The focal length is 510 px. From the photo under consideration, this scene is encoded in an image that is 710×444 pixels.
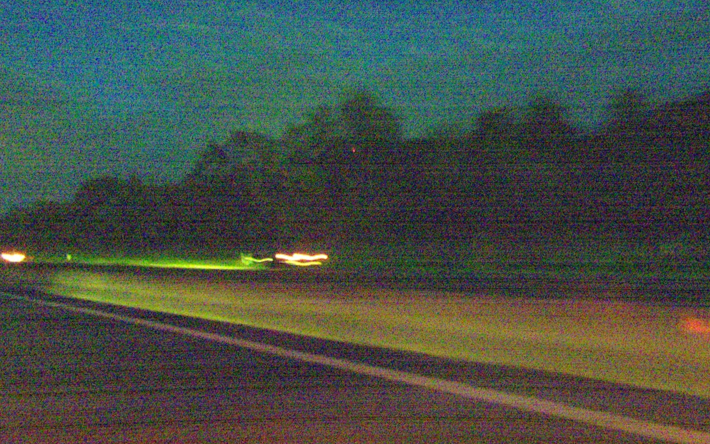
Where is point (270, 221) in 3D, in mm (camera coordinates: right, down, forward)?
(-8149, -21, 50882)

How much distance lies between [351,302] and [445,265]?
2580 cm

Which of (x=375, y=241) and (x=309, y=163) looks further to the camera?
(x=309, y=163)

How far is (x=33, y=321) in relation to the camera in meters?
12.6

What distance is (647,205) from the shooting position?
29.0 meters

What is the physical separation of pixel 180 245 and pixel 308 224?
24410 mm

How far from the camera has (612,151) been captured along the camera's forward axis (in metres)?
36.2

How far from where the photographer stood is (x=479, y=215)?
33.2 m

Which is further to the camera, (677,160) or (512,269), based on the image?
(677,160)

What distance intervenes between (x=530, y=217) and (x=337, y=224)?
61.3ft

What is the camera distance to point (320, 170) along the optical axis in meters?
58.7

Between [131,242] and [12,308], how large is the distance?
204ft

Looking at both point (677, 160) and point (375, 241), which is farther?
point (375, 241)

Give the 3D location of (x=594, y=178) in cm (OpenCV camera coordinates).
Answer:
(1676, -300, 3452)

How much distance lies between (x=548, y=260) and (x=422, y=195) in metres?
17.7

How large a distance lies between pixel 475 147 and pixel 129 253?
181ft

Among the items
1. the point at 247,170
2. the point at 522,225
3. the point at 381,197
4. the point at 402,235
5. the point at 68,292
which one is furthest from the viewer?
the point at 247,170

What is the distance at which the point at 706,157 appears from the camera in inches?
1196

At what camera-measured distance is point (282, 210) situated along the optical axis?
1933 inches

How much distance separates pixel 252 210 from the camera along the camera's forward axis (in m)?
60.3

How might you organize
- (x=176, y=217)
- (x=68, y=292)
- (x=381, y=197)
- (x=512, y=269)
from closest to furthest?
1. (x=68, y=292)
2. (x=512, y=269)
3. (x=381, y=197)
4. (x=176, y=217)

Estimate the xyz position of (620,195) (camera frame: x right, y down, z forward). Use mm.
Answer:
(16821, -1677, 31157)

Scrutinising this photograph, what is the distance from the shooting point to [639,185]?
31.2 meters
